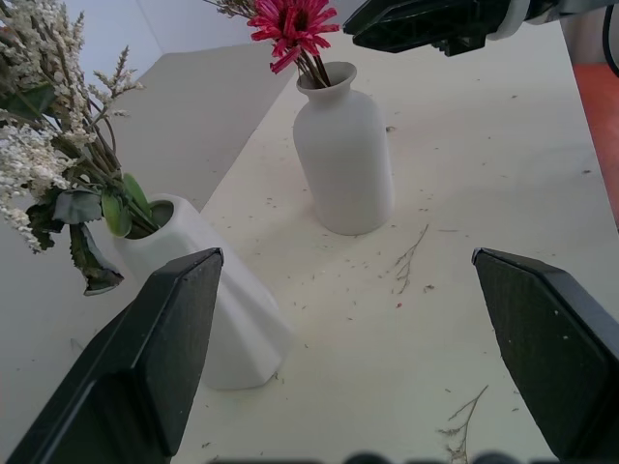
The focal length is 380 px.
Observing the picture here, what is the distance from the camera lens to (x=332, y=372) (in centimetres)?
26.9

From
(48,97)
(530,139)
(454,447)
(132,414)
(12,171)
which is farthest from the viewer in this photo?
(530,139)

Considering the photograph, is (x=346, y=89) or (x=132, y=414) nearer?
(x=132, y=414)

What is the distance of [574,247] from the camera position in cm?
28.8

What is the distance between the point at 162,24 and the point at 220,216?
0.680 meters

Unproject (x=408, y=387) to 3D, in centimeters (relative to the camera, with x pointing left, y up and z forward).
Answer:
(-6.6, -10.1, 25.0)

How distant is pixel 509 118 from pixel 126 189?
401mm

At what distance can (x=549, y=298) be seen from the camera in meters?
0.071

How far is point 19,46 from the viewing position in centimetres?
13.2

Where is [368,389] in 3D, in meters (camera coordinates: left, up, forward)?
(-0.040, -0.104, 0.256)

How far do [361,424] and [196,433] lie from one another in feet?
0.374

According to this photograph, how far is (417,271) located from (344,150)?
114 millimetres

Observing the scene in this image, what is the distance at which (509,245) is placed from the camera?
305mm

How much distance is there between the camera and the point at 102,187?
16.2cm

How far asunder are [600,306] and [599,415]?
1.9cm

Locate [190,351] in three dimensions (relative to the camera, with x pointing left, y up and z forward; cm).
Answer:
(2.5, -2.4, 7.9)

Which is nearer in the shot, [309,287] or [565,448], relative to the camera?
[565,448]

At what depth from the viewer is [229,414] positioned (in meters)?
0.266

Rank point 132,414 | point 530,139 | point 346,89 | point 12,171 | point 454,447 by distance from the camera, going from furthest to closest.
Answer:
1. point 530,139
2. point 346,89
3. point 454,447
4. point 12,171
5. point 132,414

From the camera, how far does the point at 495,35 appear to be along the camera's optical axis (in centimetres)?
25.9

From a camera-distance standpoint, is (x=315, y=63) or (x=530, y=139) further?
(x=530, y=139)

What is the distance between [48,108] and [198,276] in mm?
113

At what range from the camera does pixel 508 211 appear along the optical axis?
32.9 cm
